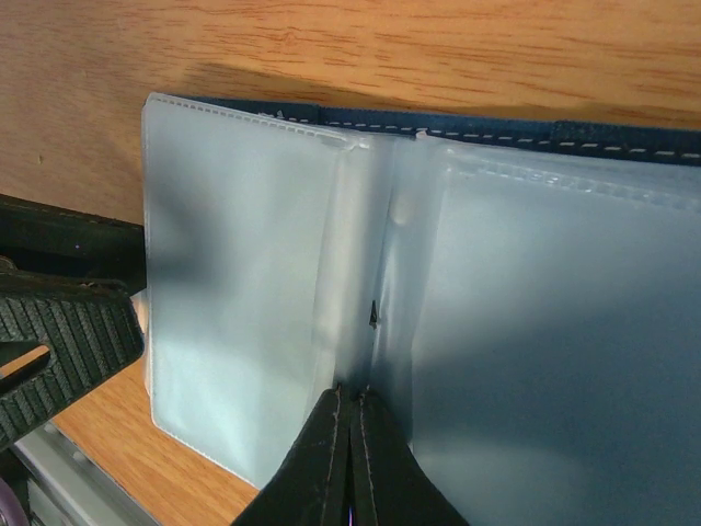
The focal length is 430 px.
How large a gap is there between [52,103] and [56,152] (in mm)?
16

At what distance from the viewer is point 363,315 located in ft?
0.277

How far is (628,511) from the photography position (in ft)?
0.222

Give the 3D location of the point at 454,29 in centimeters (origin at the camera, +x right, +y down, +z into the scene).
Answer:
(1.8, -3.9, 7.2)

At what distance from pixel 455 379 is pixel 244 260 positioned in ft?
0.166

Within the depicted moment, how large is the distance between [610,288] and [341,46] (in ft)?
0.212

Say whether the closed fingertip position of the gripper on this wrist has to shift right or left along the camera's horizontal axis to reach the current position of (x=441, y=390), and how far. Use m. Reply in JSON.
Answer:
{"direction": "right", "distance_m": 0.017}

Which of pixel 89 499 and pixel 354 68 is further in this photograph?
pixel 89 499

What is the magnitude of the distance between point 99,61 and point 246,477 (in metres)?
0.128

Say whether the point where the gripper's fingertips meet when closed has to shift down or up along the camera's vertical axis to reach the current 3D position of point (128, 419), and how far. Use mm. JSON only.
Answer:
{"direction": "down", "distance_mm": 26}

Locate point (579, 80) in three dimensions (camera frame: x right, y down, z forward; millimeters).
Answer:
(35, -27, 64)

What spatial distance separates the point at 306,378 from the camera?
0.095m

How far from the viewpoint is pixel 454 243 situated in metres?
0.072

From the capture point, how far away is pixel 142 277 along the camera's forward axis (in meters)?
0.121

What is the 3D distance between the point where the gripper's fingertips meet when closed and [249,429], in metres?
0.032

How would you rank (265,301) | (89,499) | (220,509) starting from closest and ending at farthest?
(265,301), (220,509), (89,499)

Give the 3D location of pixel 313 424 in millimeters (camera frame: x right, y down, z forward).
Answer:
(-6, 29, 75)

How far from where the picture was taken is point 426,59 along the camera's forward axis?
0.249 feet

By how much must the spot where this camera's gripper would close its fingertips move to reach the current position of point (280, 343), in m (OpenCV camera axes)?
(-0.015, -0.015, 0.001)

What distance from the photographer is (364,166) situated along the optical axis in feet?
0.246

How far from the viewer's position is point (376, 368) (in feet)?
0.287

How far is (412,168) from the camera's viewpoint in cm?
7.4

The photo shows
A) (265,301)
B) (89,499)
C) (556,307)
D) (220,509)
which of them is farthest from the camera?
(89,499)

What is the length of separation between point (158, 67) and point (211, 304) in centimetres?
6.5

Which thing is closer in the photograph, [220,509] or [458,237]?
[458,237]

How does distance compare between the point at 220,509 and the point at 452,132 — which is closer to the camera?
the point at 452,132
